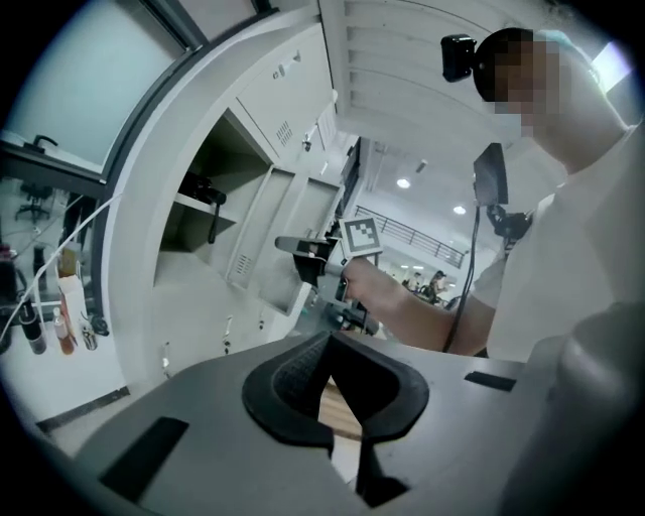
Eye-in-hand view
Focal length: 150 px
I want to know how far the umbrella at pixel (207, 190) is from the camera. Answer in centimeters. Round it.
35 cm
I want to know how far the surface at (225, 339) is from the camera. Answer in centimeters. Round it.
55 cm
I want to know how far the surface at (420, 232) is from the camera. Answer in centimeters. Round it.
557 cm
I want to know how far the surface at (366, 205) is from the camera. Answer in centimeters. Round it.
593 cm
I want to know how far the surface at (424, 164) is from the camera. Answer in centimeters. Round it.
377 cm
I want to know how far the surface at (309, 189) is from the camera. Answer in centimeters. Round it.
44 cm
